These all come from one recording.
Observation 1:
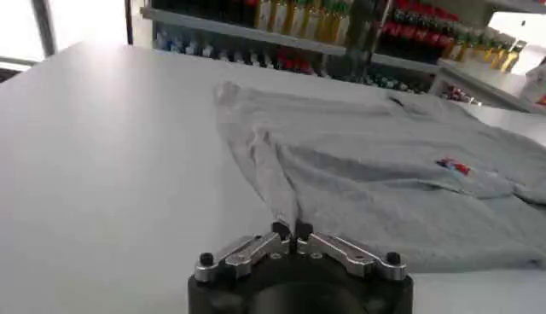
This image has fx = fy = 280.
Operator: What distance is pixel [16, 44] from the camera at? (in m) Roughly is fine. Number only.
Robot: 1.7
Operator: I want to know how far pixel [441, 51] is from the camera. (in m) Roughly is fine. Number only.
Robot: 1.3
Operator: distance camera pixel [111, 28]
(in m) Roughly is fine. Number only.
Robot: 1.7
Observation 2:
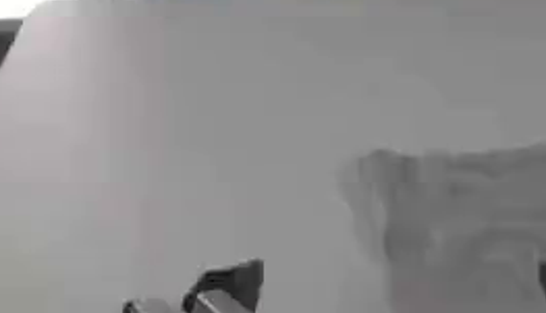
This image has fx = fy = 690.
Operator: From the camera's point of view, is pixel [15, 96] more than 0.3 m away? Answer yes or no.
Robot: Yes.
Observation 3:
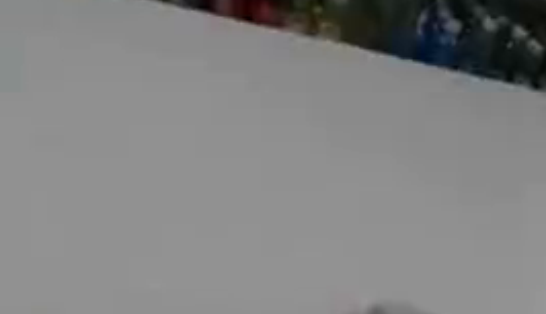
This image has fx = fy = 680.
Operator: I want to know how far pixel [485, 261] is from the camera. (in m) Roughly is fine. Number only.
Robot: 0.4
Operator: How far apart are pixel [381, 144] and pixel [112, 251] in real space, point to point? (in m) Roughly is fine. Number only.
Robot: 0.2
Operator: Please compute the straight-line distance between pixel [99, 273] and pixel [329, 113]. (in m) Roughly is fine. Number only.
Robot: 0.2
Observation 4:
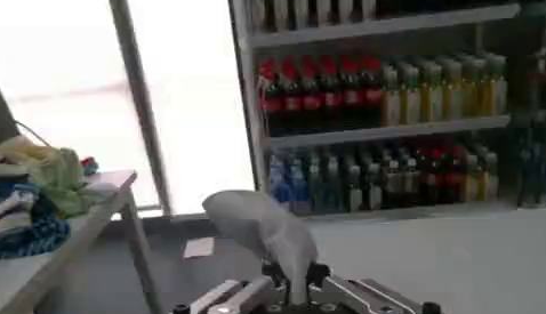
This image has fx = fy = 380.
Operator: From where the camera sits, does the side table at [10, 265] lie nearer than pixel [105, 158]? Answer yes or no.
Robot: Yes.
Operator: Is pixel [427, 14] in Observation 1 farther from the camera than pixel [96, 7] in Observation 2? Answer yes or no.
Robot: Yes.
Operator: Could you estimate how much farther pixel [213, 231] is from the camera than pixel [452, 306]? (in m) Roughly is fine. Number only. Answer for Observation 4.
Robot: 1.7
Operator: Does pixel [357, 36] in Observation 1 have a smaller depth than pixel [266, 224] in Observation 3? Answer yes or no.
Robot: No.
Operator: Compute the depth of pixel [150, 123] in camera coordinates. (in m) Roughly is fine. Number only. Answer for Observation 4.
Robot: 2.0
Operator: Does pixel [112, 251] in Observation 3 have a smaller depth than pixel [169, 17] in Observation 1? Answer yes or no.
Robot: Yes.
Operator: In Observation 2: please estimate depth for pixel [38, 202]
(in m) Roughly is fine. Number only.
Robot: 0.4
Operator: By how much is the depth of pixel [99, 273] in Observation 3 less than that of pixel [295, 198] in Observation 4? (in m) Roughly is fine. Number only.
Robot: 1.2
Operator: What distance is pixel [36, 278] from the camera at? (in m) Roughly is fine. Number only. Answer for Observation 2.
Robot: 0.3
